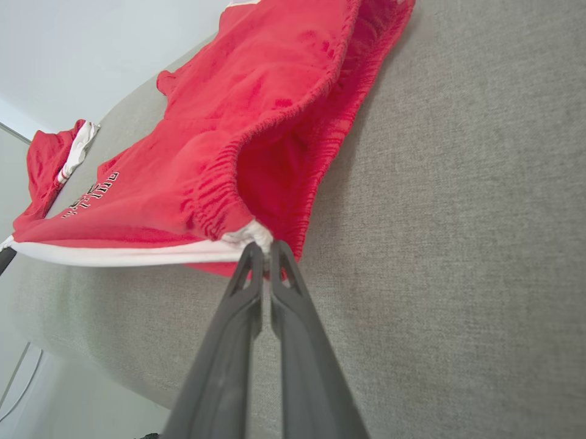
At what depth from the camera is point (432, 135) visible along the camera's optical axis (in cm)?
16.5

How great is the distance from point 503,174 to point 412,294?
0.07 meters

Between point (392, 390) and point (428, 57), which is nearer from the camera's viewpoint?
point (392, 390)

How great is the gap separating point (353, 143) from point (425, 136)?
0.04 metres

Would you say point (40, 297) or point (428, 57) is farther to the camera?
point (40, 297)

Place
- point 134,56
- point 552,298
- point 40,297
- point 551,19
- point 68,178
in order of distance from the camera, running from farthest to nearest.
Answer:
point 134,56 > point 68,178 > point 40,297 > point 551,19 > point 552,298

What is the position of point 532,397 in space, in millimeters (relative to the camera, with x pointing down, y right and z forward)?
(62, 84, 100)

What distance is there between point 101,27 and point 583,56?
82.8cm

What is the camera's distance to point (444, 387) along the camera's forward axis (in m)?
0.12

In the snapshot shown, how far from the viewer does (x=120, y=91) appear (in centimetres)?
78.3

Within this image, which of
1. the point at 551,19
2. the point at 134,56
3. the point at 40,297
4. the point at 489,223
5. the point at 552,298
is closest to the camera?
the point at 552,298

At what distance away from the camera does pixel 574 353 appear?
0.10m

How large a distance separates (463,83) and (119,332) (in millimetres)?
309

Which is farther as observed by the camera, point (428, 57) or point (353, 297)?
point (428, 57)

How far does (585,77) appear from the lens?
0.14m

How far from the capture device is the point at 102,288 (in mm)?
288

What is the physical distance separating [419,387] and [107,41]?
2.861ft

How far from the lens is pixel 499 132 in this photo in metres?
0.15

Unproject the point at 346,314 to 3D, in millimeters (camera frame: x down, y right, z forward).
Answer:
(48, 27, 146)

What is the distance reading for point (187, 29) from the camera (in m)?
0.63

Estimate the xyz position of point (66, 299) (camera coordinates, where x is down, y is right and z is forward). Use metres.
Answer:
(0.093, -0.264, 0.327)

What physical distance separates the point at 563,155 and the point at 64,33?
93.7cm

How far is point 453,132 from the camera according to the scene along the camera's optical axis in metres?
0.16
